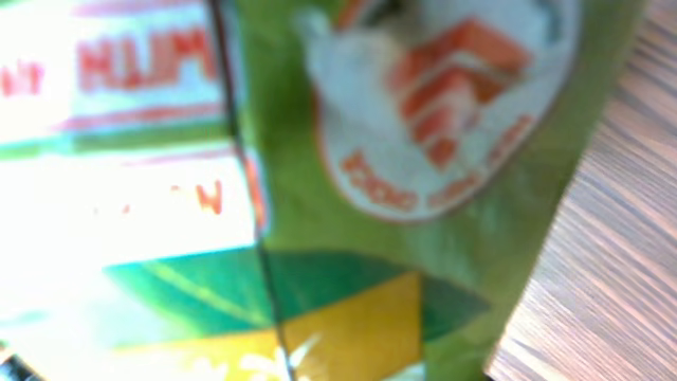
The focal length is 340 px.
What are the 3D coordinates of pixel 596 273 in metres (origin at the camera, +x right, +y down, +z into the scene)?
(0.122, 0.040, 0.159)

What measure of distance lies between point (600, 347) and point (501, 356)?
0.170 feet

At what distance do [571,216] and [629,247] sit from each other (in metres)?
0.025

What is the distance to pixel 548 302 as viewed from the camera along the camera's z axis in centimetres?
17.6

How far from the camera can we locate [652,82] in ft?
0.411

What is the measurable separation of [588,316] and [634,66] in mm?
117

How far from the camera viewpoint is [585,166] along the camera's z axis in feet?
0.480

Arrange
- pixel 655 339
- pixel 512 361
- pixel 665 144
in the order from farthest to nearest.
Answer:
1. pixel 512 361
2. pixel 655 339
3. pixel 665 144

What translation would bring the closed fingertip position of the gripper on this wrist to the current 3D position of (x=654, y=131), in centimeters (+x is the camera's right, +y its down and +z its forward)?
(12.2, -5.7, 3.5)

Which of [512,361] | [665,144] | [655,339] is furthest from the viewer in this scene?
[512,361]

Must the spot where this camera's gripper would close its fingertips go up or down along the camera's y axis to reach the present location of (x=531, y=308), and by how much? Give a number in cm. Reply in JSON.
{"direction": "down", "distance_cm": 2.9}

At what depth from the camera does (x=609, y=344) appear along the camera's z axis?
6.56 inches

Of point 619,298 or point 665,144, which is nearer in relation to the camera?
point 665,144

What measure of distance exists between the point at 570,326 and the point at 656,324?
3.3 centimetres

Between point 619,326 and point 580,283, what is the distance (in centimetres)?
2.6

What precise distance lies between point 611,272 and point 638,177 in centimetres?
4.6

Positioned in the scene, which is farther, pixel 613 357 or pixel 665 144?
pixel 613 357

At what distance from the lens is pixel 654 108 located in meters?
0.127

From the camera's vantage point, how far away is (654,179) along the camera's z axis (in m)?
0.135

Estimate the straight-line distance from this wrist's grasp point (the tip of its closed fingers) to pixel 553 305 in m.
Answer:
0.141

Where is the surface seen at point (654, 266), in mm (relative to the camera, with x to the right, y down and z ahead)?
(136, 33, 145)

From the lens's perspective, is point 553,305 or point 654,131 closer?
point 654,131

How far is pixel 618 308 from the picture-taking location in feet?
0.521

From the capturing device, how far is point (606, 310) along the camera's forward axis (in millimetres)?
162

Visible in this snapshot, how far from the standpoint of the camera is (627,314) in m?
0.157

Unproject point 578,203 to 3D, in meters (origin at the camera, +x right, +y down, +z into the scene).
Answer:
(0.109, 0.007, 0.153)
